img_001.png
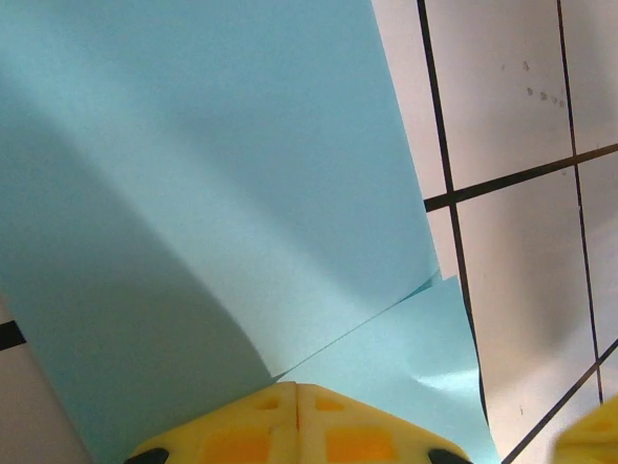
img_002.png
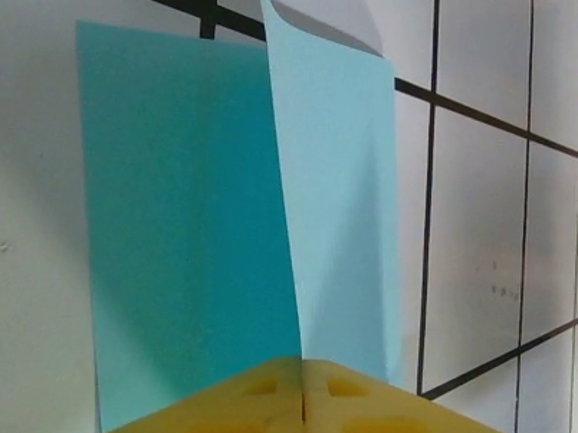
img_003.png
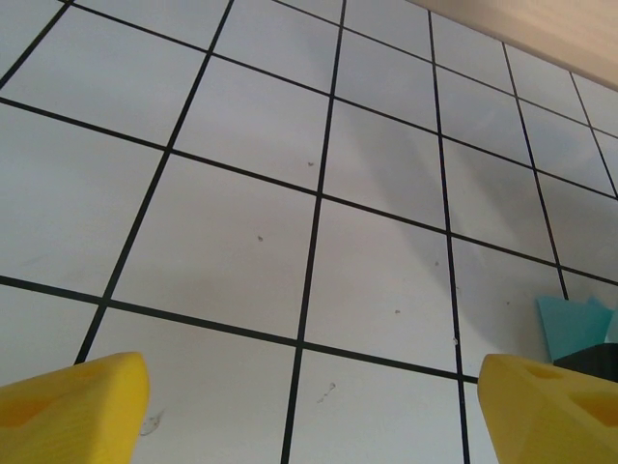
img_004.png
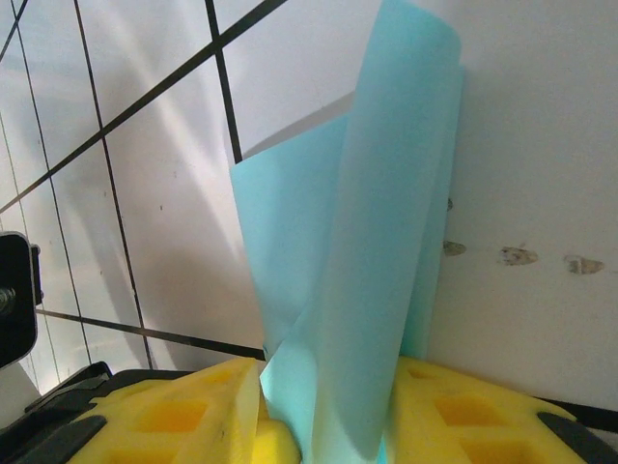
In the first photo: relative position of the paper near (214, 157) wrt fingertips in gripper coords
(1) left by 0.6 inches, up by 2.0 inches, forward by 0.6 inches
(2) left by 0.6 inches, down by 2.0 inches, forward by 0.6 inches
1
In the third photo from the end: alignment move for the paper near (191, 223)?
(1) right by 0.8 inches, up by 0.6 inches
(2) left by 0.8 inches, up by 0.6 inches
2
